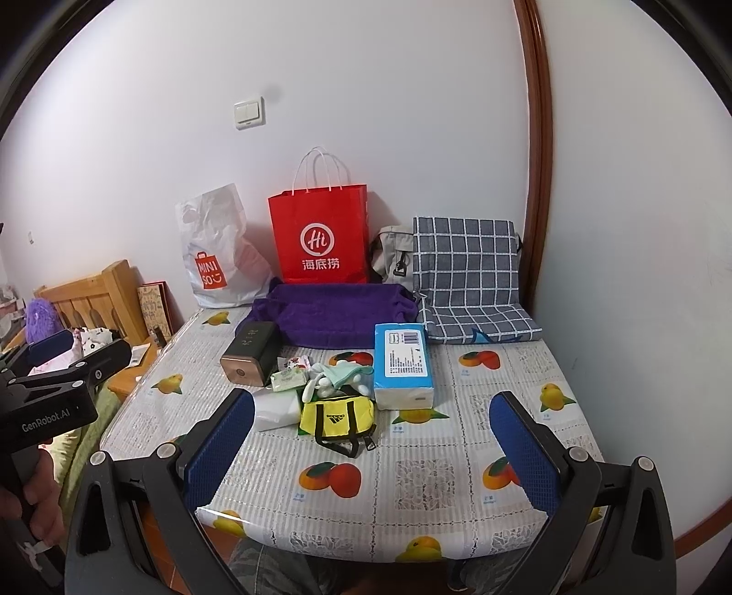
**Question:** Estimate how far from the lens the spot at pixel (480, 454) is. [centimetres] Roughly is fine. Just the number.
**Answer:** 34

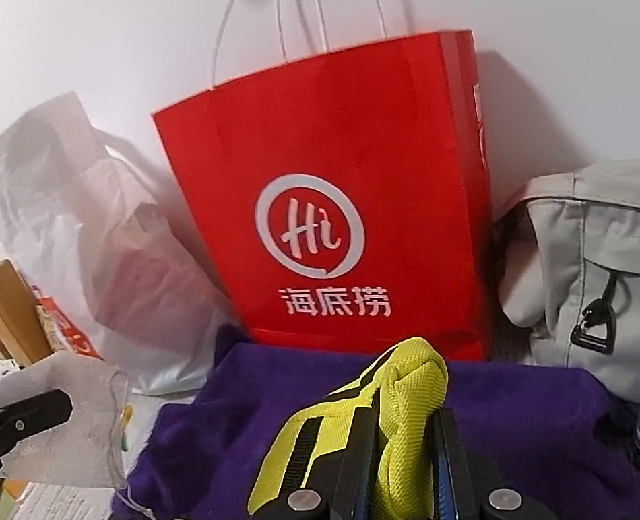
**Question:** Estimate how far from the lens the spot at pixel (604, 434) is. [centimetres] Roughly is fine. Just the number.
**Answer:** 20

